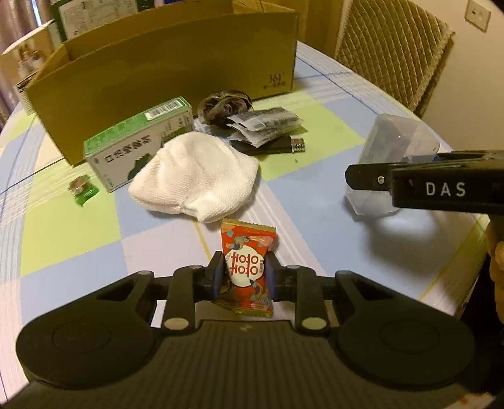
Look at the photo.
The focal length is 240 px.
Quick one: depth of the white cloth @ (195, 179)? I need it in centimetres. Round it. 18 centimetres
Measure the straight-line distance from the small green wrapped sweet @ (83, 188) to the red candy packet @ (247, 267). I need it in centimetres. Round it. 20 centimetres
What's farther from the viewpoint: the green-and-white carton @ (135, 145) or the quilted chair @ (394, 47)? The quilted chair
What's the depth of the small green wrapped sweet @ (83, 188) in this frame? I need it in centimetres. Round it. 21 centimetres
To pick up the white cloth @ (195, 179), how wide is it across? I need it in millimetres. 91 millimetres
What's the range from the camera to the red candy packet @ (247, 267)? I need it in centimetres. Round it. 14 centimetres
